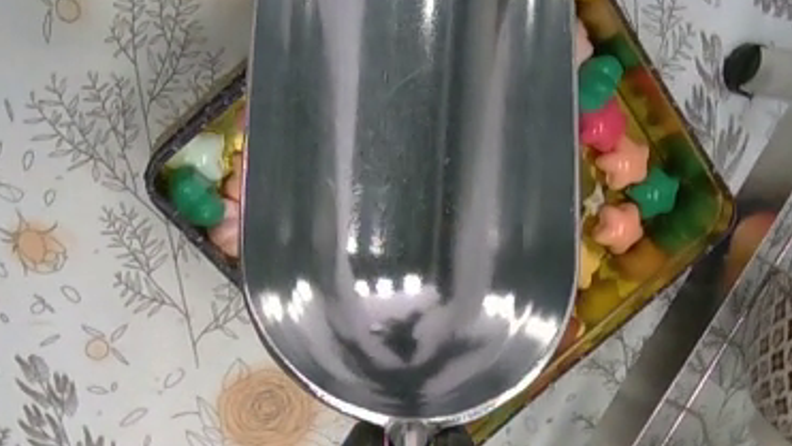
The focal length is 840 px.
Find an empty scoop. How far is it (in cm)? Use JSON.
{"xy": [410, 131], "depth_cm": 13.3}
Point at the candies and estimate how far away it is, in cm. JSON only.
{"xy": [603, 131], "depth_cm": 33.8}
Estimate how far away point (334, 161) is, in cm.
13.3
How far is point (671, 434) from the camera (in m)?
0.446
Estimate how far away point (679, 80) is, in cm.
37.3
